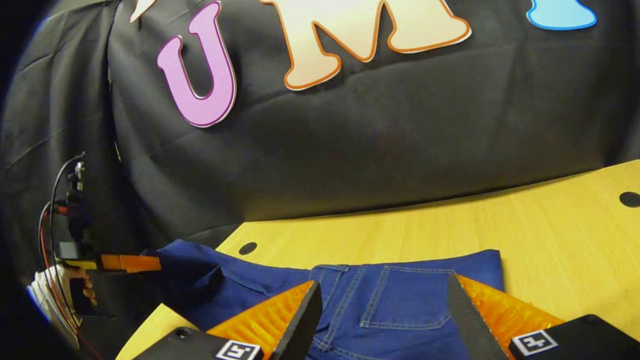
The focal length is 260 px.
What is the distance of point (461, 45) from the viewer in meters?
0.332

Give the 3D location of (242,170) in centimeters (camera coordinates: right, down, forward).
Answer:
(-20.6, -2.6, 65.9)

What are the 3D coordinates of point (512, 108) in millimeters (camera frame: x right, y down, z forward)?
(334, -148, 344)

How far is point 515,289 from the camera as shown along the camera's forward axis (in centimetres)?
23.5

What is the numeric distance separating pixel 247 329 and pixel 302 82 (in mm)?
474

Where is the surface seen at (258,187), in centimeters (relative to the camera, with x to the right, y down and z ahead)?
(-16.4, 2.3, 67.3)

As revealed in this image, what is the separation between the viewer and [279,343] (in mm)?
84

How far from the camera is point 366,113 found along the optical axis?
0.461 m

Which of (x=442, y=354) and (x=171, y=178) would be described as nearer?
(x=442, y=354)

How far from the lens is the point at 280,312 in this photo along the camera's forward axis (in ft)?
0.369

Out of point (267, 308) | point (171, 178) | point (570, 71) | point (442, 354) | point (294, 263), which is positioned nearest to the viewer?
point (267, 308)

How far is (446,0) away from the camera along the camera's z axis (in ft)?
0.994

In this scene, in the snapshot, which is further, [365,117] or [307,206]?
[307,206]

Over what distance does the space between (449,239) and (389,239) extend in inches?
4.71

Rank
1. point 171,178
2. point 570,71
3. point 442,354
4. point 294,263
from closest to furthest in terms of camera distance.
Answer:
point 442,354, point 570,71, point 294,263, point 171,178

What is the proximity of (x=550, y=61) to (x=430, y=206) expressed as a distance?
0.424 meters

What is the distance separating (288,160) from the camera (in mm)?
584

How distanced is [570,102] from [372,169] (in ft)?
1.452

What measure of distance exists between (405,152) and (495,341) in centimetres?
44.4

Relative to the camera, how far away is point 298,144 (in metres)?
0.551

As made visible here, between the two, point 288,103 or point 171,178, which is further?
point 171,178

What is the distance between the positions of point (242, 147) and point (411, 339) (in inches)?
22.28

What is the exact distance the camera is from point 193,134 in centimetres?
66.0
